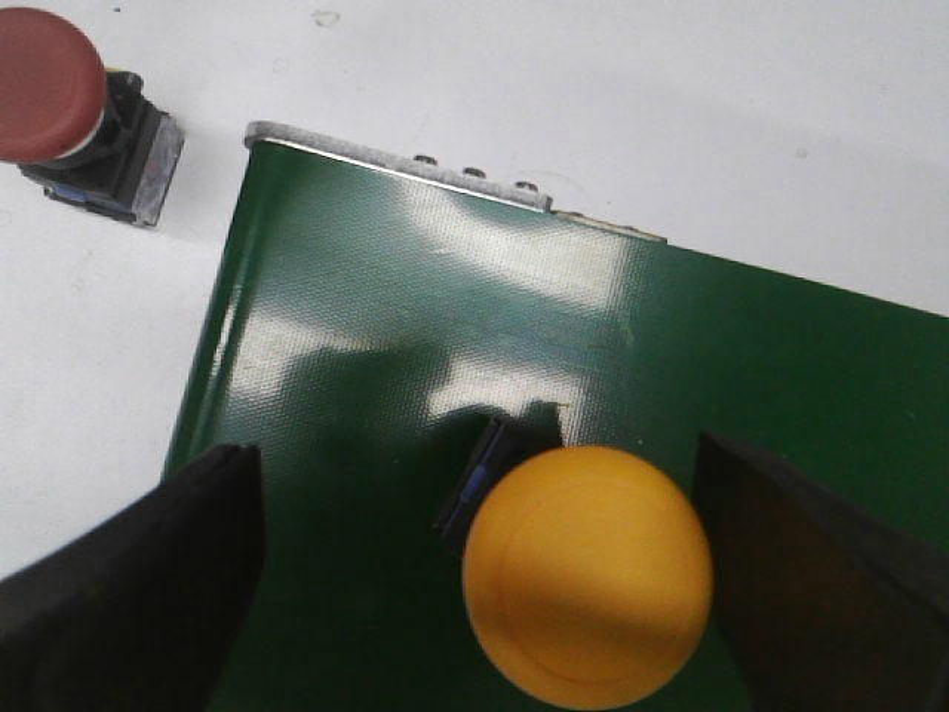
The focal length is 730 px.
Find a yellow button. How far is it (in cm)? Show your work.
Location: (587, 562)
Edge pixels: (464, 577), (711, 577)
Size in pixels = 711 − 464 = 247 px
Actual size ≈ 3.6 cm
Depth = focal length × actual size / size in pixels = 730 × 3.6 / 247 = 10.6 cm
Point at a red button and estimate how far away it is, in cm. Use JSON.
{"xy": [51, 66], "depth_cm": 17.6}
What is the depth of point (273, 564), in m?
0.177
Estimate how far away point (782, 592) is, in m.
0.092
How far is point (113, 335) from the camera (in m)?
0.244
